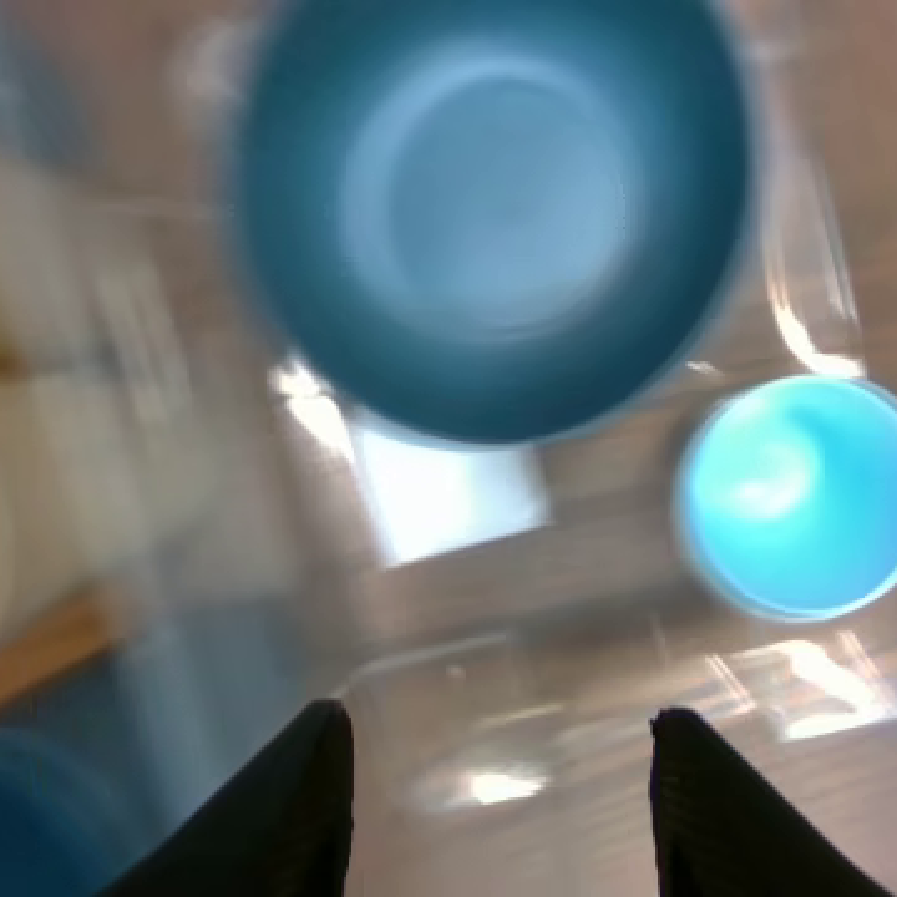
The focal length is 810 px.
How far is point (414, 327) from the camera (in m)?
0.307
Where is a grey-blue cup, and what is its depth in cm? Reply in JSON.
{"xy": [492, 158], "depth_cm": 30.6}
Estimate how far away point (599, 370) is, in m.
0.285
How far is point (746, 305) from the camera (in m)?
0.333
